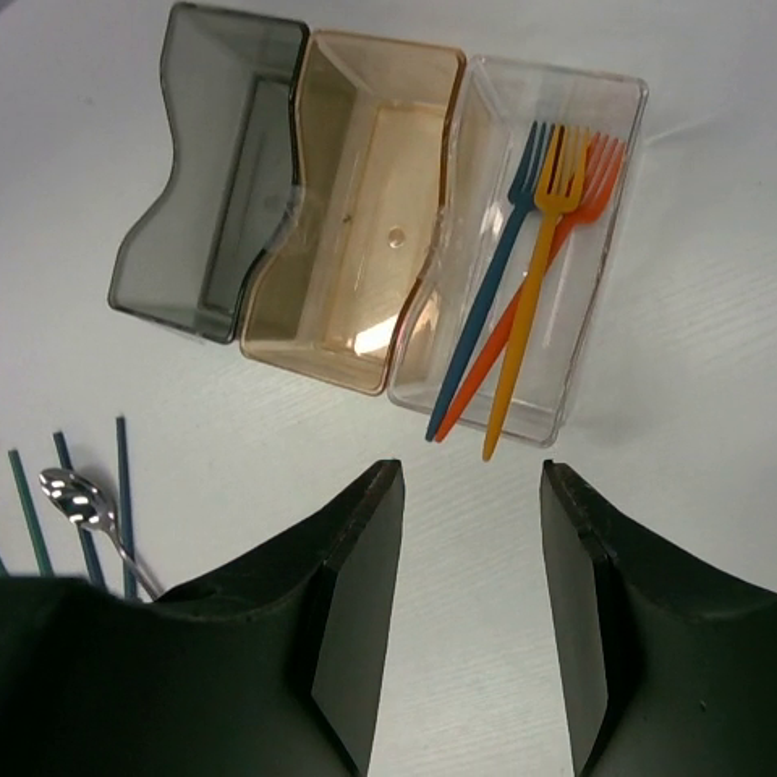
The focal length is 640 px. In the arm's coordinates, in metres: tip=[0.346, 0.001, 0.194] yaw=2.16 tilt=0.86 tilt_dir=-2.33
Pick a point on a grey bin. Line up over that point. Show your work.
Grey bin: at (199, 211)
Where the gripper would land: (566, 418)
Gap right in the image ~ -0.210 m
Gap up in the image ~ 0.120 m
Image right, in the arm's axes = (cos(yaw), sin(yaw)) = (cos(2.16), sin(2.16)) = (-0.556, 0.831)
Image up, in the arm's axes = (-sin(yaw), cos(yaw)) = (-0.831, -0.556)
Move = gap right * image right + gap up * image up = -0.210 * (-0.556, 0.831) + 0.120 * (-0.831, -0.556) = (0.017, -0.241) m
New position = tip + move = (0.346, 0.001) + (0.017, -0.241) = (0.363, -0.240) m
Length of the move = sqrt(0.017**2 + (-0.241)**2) = 0.242 m
Already lined up (within 0.02 m)? 0.242 >= 0.02, so no
